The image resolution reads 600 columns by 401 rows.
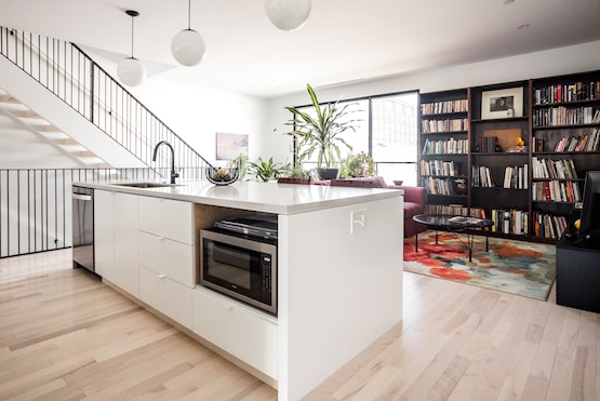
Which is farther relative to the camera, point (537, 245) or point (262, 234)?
point (537, 245)

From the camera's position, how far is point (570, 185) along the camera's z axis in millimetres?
4848

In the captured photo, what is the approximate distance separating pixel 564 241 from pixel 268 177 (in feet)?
17.0

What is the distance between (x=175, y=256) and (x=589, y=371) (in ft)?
7.30

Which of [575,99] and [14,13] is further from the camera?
[575,99]

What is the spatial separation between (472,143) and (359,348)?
15.4 feet

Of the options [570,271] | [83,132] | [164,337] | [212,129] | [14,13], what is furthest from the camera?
[212,129]

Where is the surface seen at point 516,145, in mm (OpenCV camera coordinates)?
(3085, -793, 5312)

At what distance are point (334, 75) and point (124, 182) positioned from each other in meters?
4.32

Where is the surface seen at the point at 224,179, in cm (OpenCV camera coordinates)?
(-58, -16, 270)

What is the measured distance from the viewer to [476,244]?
485cm

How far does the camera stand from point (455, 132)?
5.82m

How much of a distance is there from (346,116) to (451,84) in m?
2.23

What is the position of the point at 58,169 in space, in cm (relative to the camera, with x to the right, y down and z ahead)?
(-327, -42, 471)

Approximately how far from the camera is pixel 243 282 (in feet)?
5.67

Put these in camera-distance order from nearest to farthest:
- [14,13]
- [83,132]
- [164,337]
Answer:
1. [164,337]
2. [14,13]
3. [83,132]

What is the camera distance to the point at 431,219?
168 inches

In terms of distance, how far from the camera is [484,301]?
2810 mm

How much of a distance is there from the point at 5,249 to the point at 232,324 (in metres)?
4.28

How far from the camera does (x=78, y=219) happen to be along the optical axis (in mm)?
3328

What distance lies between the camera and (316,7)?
3636 mm

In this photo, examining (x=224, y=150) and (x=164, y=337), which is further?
(x=224, y=150)

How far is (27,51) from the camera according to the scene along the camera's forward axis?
4857 millimetres
